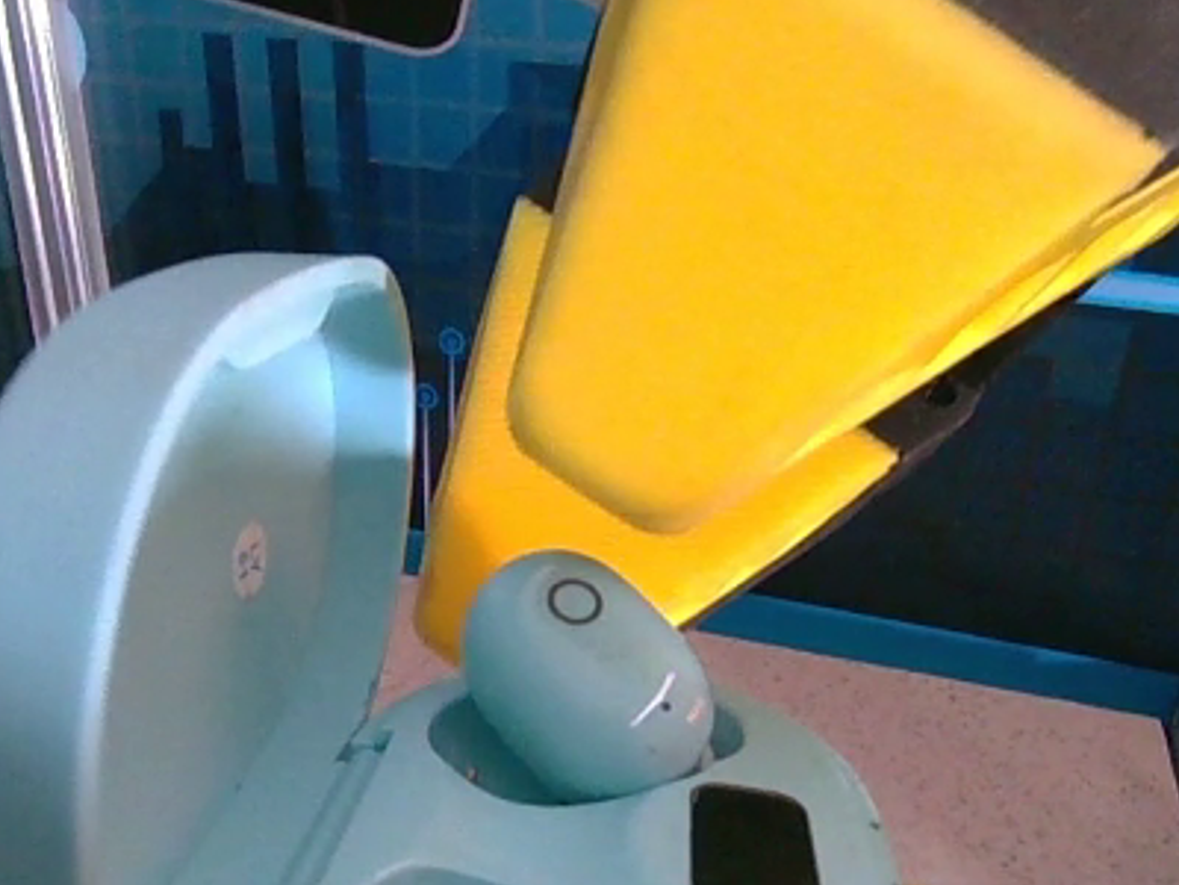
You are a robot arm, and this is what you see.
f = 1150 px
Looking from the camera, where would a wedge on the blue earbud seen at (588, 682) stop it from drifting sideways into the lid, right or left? left
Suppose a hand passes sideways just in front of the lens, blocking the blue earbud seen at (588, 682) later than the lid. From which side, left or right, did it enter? left
